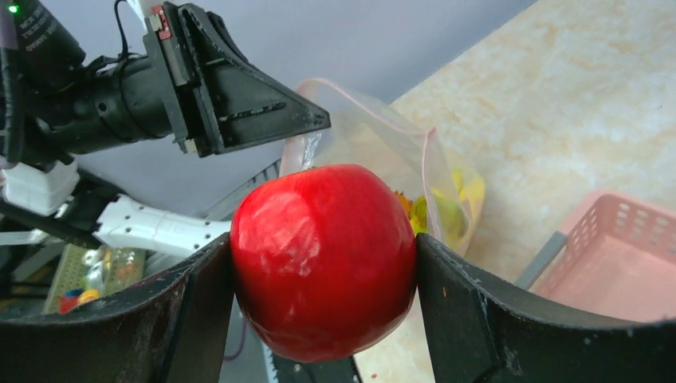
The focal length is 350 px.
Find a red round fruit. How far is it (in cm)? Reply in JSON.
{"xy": [322, 239], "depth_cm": 10.8}
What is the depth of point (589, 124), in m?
0.470
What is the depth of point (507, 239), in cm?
44.2
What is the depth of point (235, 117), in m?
0.248
